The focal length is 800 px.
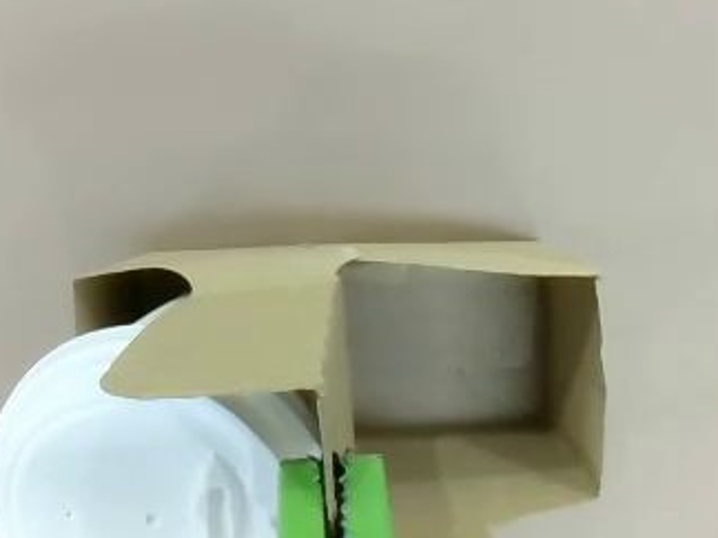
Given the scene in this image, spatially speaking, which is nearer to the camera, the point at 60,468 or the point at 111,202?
the point at 60,468

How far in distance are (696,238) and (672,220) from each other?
0.049ft

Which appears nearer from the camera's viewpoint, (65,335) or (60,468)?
(60,468)

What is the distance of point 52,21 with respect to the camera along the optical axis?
33.5 centimetres

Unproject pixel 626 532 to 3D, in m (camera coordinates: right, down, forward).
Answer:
(0.132, 0.126, 0.364)

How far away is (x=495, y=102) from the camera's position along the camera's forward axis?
0.343 metres

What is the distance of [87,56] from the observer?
337mm

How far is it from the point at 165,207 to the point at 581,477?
0.701 feet

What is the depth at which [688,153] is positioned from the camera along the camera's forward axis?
0.347 m

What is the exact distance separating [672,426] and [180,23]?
291 millimetres

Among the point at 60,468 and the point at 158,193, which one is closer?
the point at 60,468

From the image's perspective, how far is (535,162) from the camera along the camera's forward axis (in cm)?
34.6

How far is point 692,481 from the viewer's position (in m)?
0.362

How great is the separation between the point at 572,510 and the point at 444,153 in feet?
0.579

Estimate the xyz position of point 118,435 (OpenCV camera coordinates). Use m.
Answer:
(-0.067, 0.046, 0.215)

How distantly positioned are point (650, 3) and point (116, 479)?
11.79 inches

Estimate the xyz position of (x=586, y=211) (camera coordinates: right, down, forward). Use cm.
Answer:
(10.1, -2.6, 34.9)

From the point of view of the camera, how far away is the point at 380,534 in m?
0.141

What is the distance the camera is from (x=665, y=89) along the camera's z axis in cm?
34.4

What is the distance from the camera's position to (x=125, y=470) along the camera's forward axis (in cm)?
21.6
